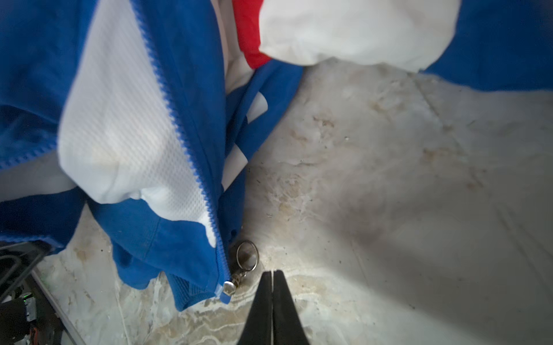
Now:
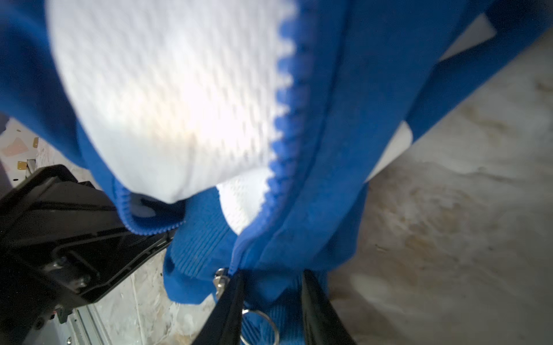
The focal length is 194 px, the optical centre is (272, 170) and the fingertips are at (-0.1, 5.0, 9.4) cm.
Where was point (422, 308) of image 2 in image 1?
[291, 242]
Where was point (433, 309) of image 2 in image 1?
[296, 240]
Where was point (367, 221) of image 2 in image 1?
[261, 201]
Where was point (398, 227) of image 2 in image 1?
[274, 200]
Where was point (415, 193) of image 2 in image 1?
[279, 180]
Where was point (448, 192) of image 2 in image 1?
[291, 176]
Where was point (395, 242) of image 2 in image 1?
[275, 209]
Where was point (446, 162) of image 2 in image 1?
[288, 160]
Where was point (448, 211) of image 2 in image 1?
[293, 185]
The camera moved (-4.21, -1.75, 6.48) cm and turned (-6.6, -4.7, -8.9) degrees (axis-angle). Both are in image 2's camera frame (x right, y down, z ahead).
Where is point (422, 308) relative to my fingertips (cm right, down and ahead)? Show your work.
Match in image 1: (291, 242)
Lens distortion: small
Without the rotation = (291, 242) rotated by (6.6, 4.7, 8.9) degrees = (297, 221)
Shift in x = 297 - 422 = -125 px
Pixels from centre = 297 - 272 = 25 px
Depth = (focal length * move right - pixels from centre * move ahead) / shift = (194 * (-4.21) - 25 * 6.48) / (-125) = (-816.74 - 162) / (-125) = -978.74 / (-125) = 7.8 cm
Right of the camera ~ 6.1 cm
Down from the camera ~ 5.2 cm
Offset = (right, down, depth) - fingertips = (6.1, 5.2, 7.8) - (-0.1, 5.0, 9.4) = (6.2, 0.2, -1.6) cm
Would closing now pinch that exact spot? no
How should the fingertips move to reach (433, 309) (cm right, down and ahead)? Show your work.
Match in image 1: (296, 240)
Lens distortion: small
Without the rotation = (296, 240) rotated by (6.6, 4.7, 8.9) degrees = (302, 220)
Shift in x = 302 - 433 = -131 px
Pixels from centre = 302 - 272 = 30 px
Depth = (focal length * move right - pixels from centre * move ahead) / shift = (194 * (-4.21) - 30 * 6.48) / (-131) = (-816.74 - 194.4) / (-131) = -1011.14 / (-131) = 7.7 cm
Right of the camera ~ 6.4 cm
Down from the camera ~ 5.2 cm
Offset = (right, down, depth) - fingertips = (6.4, 5.2, 7.7) - (-0.1, 5.0, 9.4) = (6.5, 0.2, -1.7) cm
Would closing now pinch that exact spot? no
